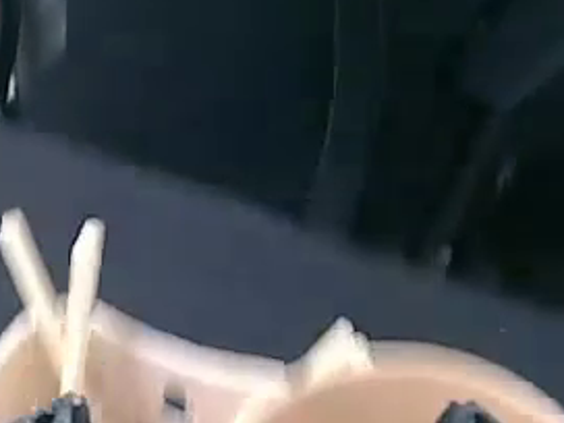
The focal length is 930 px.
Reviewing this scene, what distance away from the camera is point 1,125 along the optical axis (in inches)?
19.84

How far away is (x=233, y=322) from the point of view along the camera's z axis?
41.9cm

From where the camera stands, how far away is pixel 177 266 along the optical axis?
440mm

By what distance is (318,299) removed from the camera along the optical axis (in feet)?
1.42

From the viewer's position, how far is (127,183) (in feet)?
1.57

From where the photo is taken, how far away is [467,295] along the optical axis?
0.44m

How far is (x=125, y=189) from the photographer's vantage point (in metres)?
0.47

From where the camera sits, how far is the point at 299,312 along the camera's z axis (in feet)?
1.40

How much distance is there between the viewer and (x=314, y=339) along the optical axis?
41.7cm
